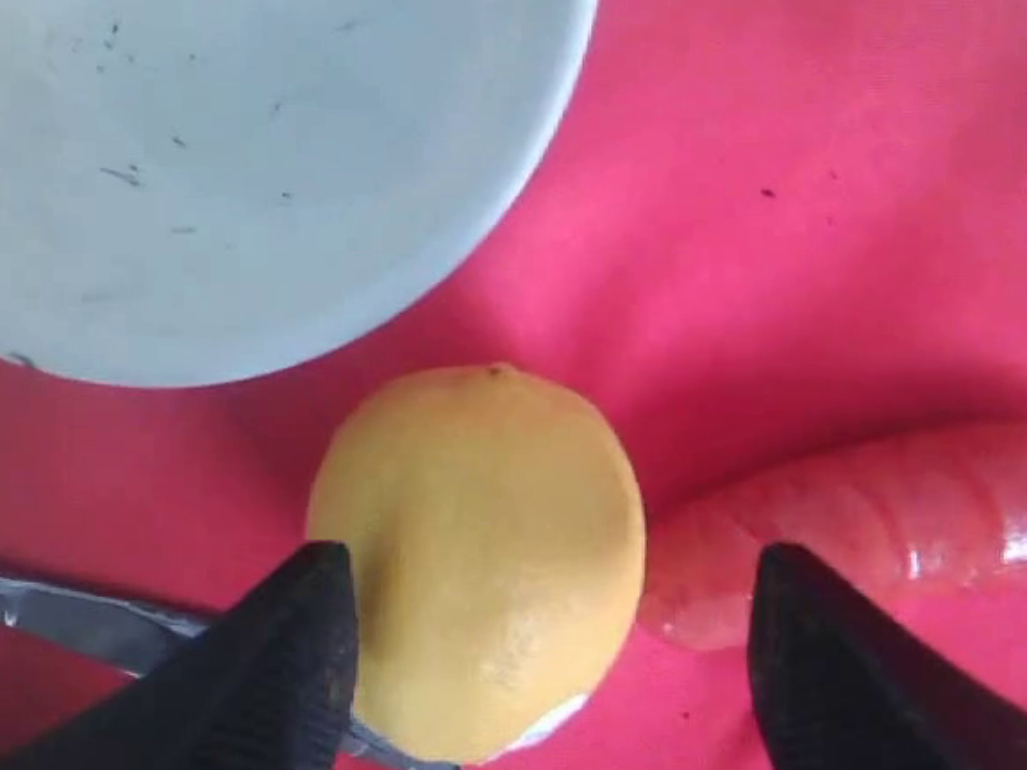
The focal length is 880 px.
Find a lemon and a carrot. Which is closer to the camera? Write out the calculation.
Lemon: pixel (474, 560), depth ≈ 12.4 cm
Carrot: pixel (893, 524), depth ≈ 14.8 cm
Depths: 12.4 < 14.8
Closer: lemon
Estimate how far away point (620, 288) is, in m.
0.171
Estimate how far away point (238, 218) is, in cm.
16.9
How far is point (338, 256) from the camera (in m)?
0.142
